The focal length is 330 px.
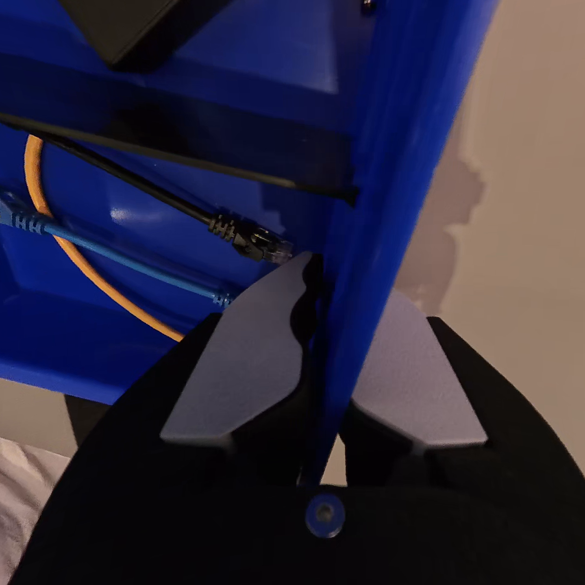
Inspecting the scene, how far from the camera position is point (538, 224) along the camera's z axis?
0.133 m

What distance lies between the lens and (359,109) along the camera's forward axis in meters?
0.117

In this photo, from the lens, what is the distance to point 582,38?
0.099 meters

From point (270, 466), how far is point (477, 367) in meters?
0.053

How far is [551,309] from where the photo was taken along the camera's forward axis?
15.3 cm

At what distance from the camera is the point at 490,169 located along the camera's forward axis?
12.7 centimetres

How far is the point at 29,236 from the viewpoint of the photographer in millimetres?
199

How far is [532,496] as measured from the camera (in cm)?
5.1

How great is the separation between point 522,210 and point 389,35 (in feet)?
0.317

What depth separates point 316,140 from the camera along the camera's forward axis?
0.378 ft

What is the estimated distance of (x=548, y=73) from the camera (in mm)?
106

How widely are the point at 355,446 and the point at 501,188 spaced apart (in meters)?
0.122

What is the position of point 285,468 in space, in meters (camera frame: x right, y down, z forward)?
(-0.001, 0.042, 0.079)

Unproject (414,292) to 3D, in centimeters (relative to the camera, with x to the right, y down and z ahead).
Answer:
(6.6, 0.0, 16.6)

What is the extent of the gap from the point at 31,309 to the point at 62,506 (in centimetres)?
19.5

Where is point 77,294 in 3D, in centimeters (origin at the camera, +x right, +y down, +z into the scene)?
(-13.0, 0.1, 22.0)
